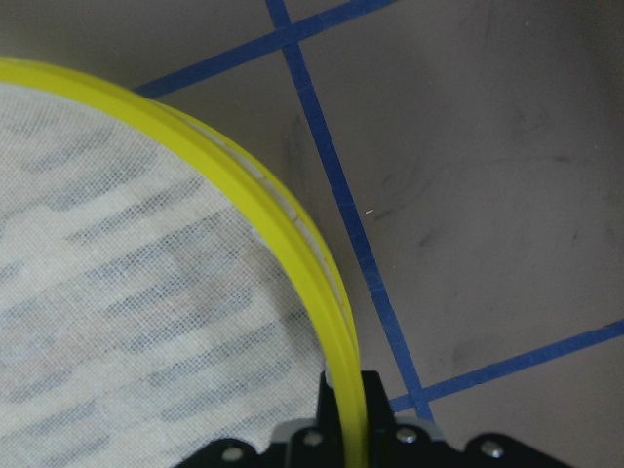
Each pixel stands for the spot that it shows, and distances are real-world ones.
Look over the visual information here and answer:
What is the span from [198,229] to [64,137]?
5.2cm

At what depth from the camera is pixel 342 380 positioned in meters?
0.124

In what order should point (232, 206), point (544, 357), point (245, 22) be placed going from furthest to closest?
1. point (544, 357)
2. point (245, 22)
3. point (232, 206)

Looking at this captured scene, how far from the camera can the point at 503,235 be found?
27.5 centimetres

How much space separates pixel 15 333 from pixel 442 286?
22.1cm

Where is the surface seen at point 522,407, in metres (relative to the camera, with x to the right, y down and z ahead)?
(0.131, 0.113, 0.289)

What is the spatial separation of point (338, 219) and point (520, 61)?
140mm

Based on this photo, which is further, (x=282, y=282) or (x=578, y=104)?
(x=578, y=104)

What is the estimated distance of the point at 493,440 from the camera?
10.6 centimetres

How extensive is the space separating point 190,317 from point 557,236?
22.5 centimetres

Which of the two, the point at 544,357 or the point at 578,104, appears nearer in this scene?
the point at 578,104

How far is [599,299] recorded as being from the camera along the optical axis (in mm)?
279

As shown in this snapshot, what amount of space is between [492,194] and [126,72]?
230mm

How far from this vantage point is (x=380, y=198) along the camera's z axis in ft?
0.896

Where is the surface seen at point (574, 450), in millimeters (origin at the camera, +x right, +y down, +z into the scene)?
(168, 144, 293)

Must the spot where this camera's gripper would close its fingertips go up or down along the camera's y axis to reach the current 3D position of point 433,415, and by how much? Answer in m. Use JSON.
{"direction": "down", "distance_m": 0.060}

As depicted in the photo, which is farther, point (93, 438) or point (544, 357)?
point (544, 357)

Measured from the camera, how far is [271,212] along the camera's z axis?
0.369 ft

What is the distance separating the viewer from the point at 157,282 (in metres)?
0.157

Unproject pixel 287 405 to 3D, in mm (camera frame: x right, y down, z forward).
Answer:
(-11, 64, 165)

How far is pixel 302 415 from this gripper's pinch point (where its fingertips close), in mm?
19

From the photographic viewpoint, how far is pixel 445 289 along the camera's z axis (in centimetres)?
28.0

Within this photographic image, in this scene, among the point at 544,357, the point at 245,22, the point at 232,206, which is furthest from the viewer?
the point at 544,357

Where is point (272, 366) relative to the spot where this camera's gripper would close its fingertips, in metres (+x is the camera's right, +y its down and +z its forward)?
(-0.027, -0.012, 0.002)

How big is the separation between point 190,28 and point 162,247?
0.541 feet

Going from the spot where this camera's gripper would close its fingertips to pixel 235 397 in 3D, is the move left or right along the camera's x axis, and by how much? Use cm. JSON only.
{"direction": "left", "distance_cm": 4.1}

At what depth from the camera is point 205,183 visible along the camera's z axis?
0.147m
